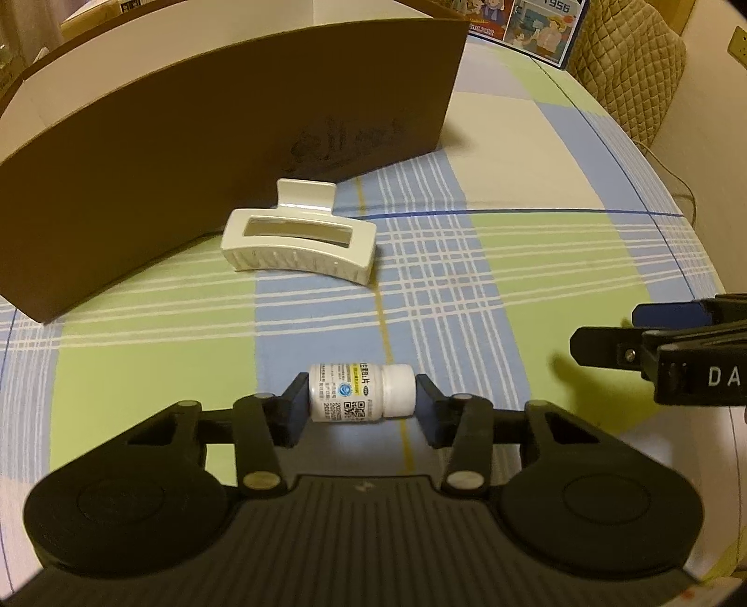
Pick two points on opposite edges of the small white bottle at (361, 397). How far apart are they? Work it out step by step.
Real span ≈ 2.5 cm
Edges: (361, 362), (362, 421)
Span in the image = √((362 - 361)² + (421 - 362)²) = 59 px
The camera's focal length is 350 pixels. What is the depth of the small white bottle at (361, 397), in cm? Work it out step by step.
Depth = focal length × real span / span in the image = 350 × 2.5 / 59 = 14.8 cm
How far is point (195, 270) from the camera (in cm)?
19.3
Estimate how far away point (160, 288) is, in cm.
18.6
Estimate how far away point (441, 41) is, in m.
0.16
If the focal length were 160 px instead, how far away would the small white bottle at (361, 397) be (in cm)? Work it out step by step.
Depth = focal length × real span / span in the image = 160 × 2.5 / 59 = 6.8 cm
